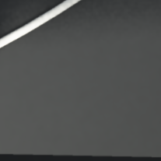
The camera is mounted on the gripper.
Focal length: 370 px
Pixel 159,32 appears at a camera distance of 16.2 centimeters.
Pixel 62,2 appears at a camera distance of 14.8 centimeters.
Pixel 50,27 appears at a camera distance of 14.9 centimeters.
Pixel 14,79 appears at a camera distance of 15.0 centimeters.
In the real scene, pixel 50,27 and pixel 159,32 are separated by 4.8 centimeters, point to point.
